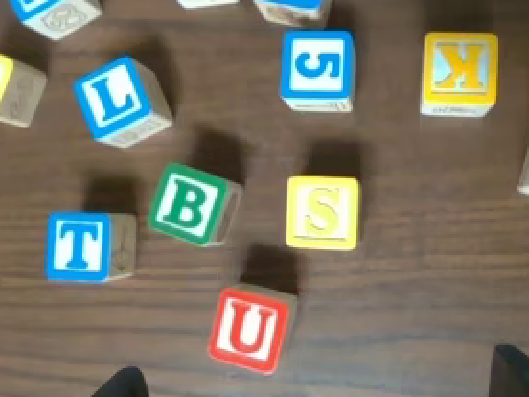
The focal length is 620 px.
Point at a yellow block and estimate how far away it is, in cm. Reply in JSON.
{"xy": [322, 196], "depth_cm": 26.4}
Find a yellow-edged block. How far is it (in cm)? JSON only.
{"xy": [459, 52], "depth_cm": 25.9}
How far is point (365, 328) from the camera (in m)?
0.288
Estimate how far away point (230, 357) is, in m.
0.265
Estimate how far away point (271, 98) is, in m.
0.301
